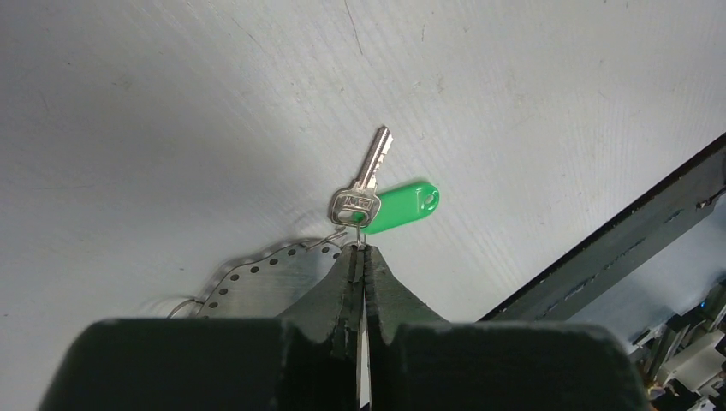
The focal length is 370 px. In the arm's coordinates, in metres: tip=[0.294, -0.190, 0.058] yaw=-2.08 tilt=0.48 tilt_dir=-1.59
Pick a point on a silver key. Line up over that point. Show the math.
Silver key: at (356, 200)
Where the gripper would land: (330, 200)
Offset right in the picture ≈ 0.013 m
Offset up in the picture ≈ -0.002 m
Picture right, in the arm's axes = (cos(yaw), sin(yaw)) = (cos(-2.08), sin(-2.08)) = (-0.487, -0.873)
Picture up, in the arm's axes = (-sin(yaw), cos(yaw)) = (0.873, -0.487)
Move = offset right · picture right + offset up · picture up = 0.013 · (-0.487, -0.873) + (-0.002) · (0.873, -0.487) = (-0.008, -0.010) m
Target = tip + move = (0.294, -0.190) + (-0.008, -0.010) = (0.286, -0.200) m
Distance to move = √((-0.008)² + (-0.010)²) = 0.013 m
Already lined up (within 0.02 m)? 0.013 < 0.02, so yes
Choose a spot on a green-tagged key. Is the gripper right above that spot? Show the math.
Green-tagged key: at (409, 203)
Where the gripper would land: (330, 200)
Offset right in the picture ≈ 0.043 m
Offset up in the picture ≈ -0.014 m
Picture right, in the arm's axes = (cos(yaw), sin(yaw)) = (cos(-2.08), sin(-2.08)) = (-0.487, -0.873)
Picture up, in the arm's axes = (-sin(yaw), cos(yaw)) = (0.873, -0.487)
Move = offset right · picture right + offset up · picture up = 0.043 · (-0.487, -0.873) + (-0.014) · (0.873, -0.487) = (-0.033, -0.031) m
Target = tip + move = (0.294, -0.190) + (-0.033, -0.031) = (0.261, -0.221) m
Distance to move = √((-0.033)² + (-0.031)²) = 0.045 m
Lined up (within 0.02 m)? 0.045 ≥ 0.02, so no
